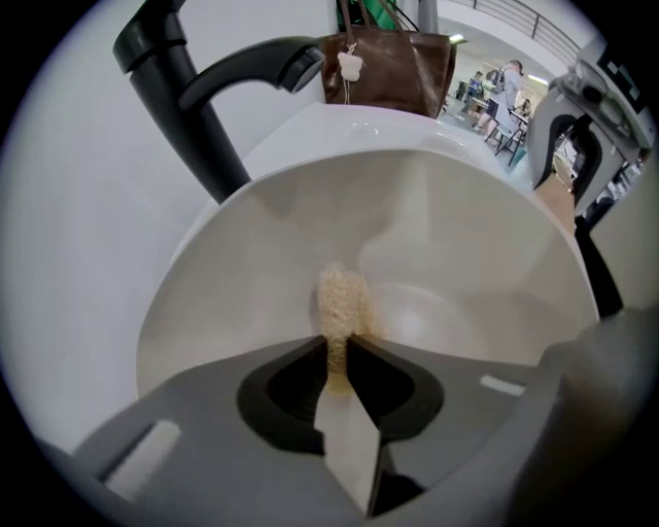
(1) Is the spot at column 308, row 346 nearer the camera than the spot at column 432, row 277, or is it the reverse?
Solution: the spot at column 308, row 346
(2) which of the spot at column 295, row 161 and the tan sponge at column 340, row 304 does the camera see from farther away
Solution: the spot at column 295, row 161
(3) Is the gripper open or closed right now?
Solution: The gripper is closed around something it is holding.
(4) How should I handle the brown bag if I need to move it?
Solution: Lift it gently by its handles and keep it upright so nothing spills out.
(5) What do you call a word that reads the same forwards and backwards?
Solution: A palindrome
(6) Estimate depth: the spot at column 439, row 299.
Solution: 116 mm
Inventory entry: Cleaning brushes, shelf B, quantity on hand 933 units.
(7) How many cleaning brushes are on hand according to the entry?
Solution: 933 units
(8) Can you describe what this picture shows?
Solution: A gripper holds a tan, rough-textured item over a pale basin with a black faucet beside it, with a brown bag behind and a room with a person in the background.
